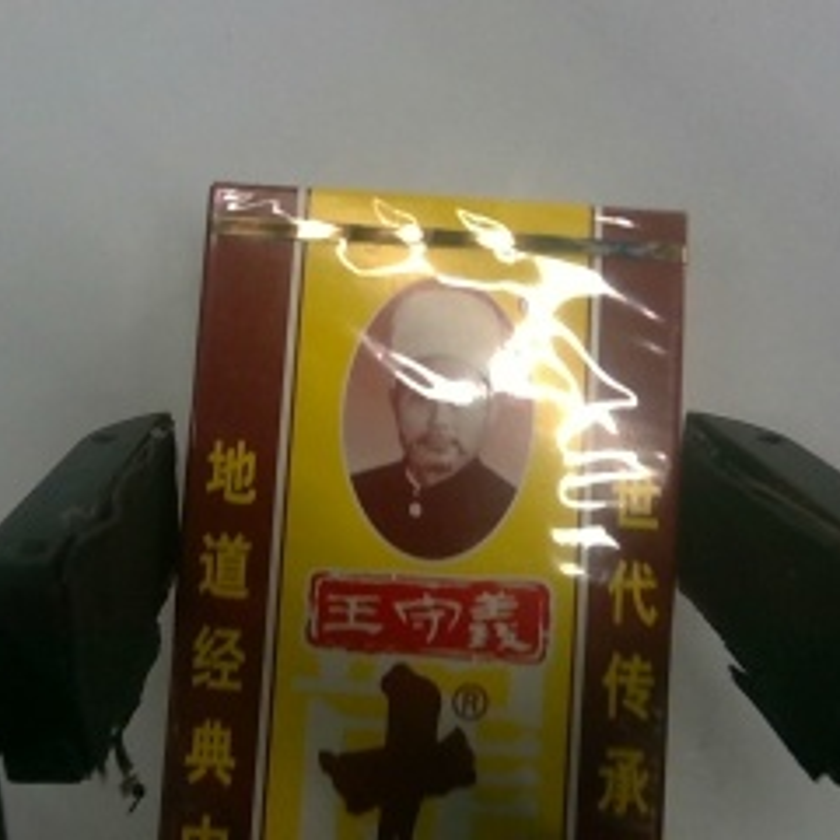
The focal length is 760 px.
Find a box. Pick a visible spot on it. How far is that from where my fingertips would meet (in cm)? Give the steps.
Where the fingertips would meet: at (419, 463), depth ≈ 11.2 cm
Box: at (418, 677), depth ≈ 7.8 cm
Forward = object depth - fingertip depth = 7.8 - 11.2 = -3.4 cm
Right of the fingertips ≈ -0.3 cm
Down from the fingertips ≈ 2.0 cm
Distance = √(forward² + right² + down²) = √((-3.4)² + (-0.3)² + 2.0²) = 4.0 cm
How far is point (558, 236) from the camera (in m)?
0.081
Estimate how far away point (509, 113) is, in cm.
11.9
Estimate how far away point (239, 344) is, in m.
0.081
